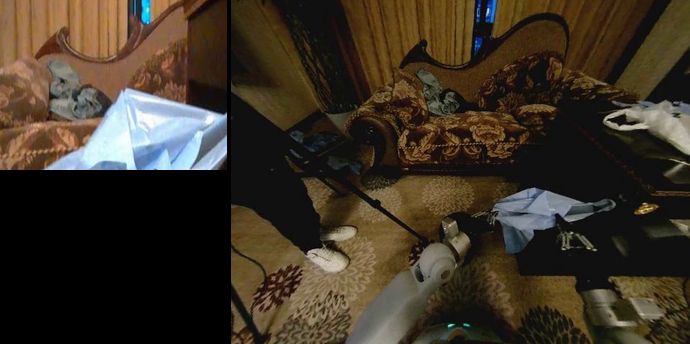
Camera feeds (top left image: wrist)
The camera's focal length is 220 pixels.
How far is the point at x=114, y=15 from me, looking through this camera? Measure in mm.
Looks like 2442 mm.
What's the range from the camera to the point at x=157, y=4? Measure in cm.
244 cm from the camera.
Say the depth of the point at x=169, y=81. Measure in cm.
Maybe 154 cm.
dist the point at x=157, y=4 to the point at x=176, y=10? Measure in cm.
About 56 cm.
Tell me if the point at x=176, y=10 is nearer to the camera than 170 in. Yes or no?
Yes.
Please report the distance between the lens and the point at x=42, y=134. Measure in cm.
About 99 cm from the camera.
